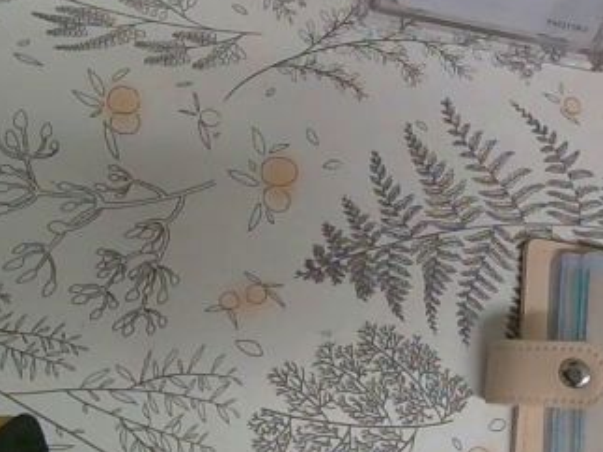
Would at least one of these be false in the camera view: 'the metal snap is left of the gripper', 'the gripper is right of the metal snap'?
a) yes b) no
a) yes

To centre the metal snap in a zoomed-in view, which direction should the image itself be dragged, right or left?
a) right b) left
b) left

